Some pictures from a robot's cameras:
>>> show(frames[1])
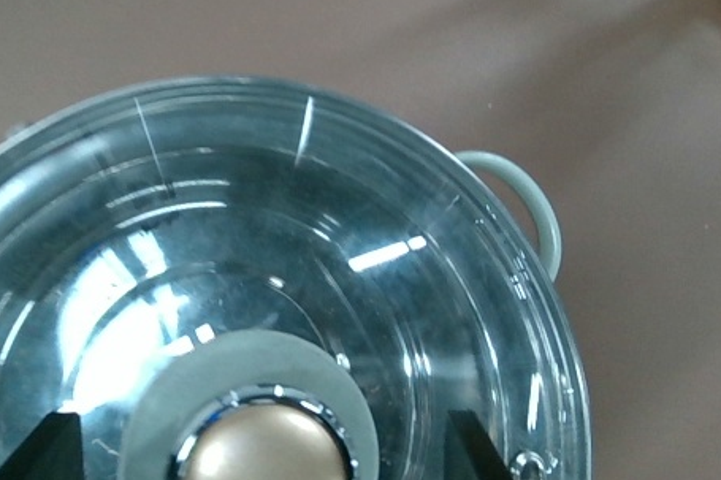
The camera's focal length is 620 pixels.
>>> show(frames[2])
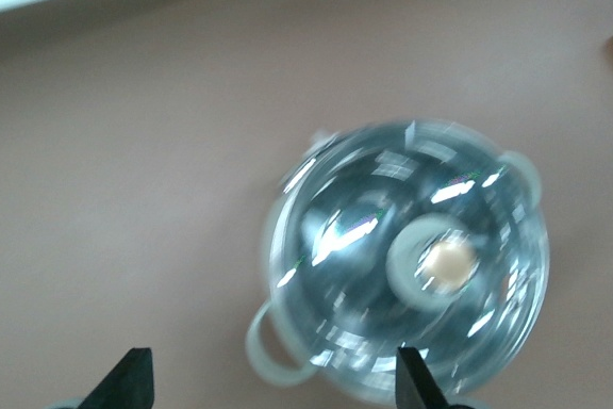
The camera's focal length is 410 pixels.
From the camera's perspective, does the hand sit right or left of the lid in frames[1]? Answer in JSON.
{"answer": "right"}
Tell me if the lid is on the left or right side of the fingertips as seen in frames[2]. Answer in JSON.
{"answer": "right"}
